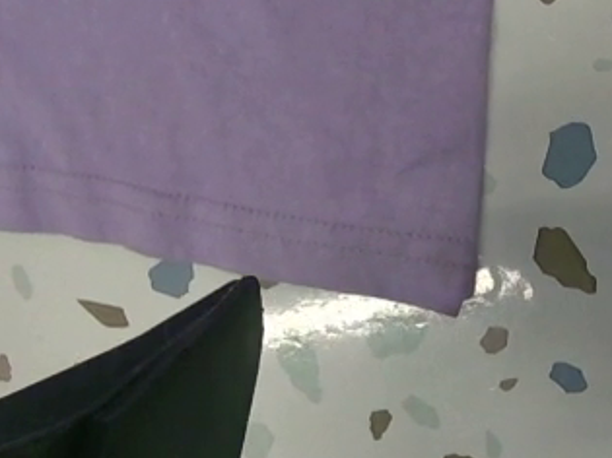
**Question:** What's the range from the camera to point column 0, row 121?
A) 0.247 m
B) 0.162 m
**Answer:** A) 0.247 m

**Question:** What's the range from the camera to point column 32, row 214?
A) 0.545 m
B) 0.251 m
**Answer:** B) 0.251 m

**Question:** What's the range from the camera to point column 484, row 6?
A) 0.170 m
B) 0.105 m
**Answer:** A) 0.170 m

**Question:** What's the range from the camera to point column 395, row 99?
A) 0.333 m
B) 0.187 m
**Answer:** B) 0.187 m

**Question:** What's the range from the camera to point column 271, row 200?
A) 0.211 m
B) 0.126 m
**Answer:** A) 0.211 m

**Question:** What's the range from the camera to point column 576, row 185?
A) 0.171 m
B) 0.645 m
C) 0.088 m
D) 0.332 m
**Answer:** A) 0.171 m

